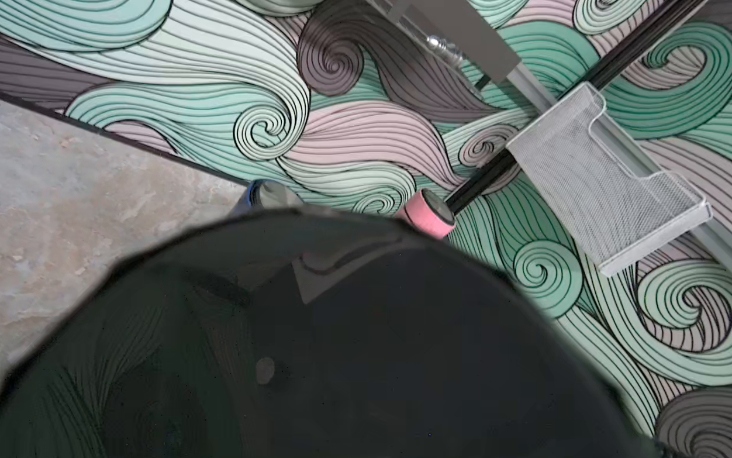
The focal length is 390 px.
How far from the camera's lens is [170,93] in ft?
1.766

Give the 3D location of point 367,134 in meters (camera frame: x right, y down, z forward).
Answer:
(-0.003, -0.163, 0.743)

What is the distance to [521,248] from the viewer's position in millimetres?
841

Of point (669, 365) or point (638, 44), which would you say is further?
point (638, 44)

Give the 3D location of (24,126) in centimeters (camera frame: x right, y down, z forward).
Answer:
(-41.1, -11.6, 41.5)

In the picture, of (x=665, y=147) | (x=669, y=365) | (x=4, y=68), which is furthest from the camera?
(x=665, y=147)

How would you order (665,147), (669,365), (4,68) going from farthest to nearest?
(665,147) → (669,365) → (4,68)

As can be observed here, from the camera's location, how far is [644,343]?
2.279ft

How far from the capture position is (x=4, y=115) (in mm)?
404

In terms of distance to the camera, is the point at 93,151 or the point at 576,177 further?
the point at 576,177

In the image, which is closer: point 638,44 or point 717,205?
point 717,205

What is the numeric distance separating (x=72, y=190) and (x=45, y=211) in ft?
0.147

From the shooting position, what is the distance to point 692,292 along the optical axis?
671mm

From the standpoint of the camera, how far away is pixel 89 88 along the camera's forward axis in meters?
0.485

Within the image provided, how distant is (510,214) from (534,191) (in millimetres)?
60

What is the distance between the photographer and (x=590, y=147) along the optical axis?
2.417 ft

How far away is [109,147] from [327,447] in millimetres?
549

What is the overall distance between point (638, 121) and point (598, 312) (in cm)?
31.4

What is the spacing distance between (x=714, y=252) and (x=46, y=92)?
3.125 ft

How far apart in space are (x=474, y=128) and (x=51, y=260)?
0.747 meters

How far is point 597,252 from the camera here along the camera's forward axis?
690 mm

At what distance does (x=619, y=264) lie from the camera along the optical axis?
2.235 ft

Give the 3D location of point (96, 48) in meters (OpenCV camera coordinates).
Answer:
(-0.348, -0.218, 0.460)
